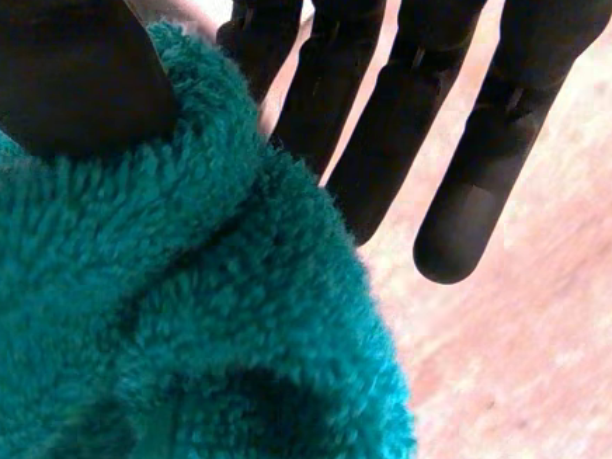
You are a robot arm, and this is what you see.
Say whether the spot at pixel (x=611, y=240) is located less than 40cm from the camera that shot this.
no
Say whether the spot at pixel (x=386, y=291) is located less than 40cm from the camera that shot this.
no
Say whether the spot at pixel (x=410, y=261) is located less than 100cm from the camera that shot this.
yes
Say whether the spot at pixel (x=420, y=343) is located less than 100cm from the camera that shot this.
yes
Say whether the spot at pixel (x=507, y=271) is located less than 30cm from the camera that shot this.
no
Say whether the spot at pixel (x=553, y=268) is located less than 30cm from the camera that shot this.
no
